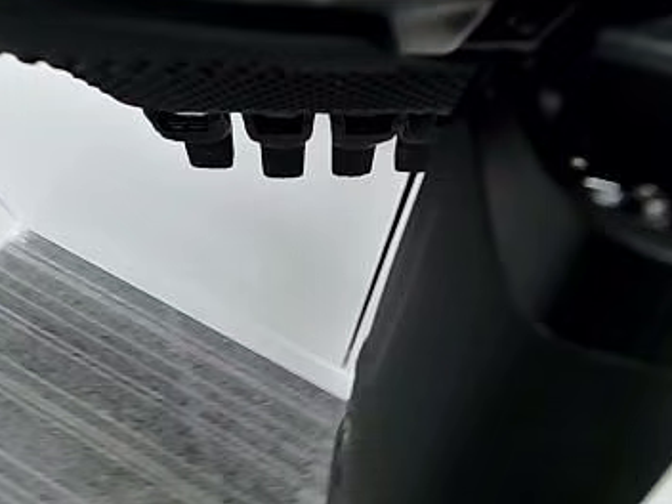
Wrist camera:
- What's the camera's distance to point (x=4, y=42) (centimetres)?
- approx. 6.2 cm
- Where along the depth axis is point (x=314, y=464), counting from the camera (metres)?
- approx. 0.576 m
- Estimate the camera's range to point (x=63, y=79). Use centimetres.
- approx. 30.7 cm
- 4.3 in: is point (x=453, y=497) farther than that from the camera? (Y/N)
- N
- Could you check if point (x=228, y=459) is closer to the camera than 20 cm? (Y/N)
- N
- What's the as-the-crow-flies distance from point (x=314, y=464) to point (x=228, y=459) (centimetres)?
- approx. 8.7 cm
